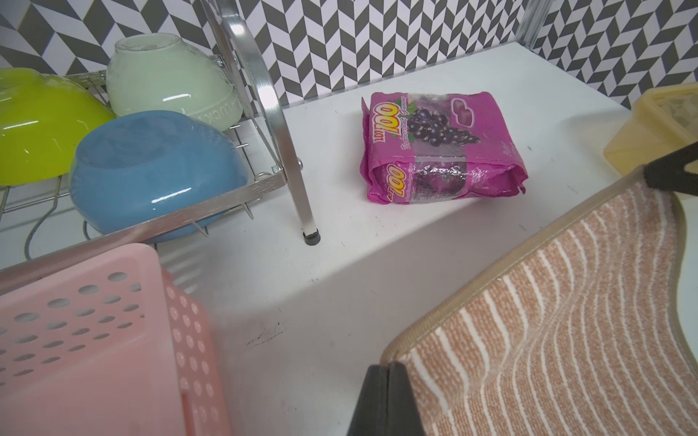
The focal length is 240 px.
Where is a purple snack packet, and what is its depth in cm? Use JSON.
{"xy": [440, 152], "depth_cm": 24.1}
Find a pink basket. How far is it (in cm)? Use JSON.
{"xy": [107, 356], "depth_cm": 19.1}
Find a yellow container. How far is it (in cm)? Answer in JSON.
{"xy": [648, 132], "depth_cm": 28.2}
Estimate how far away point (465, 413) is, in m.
0.142
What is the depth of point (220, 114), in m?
0.252
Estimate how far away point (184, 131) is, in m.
0.186
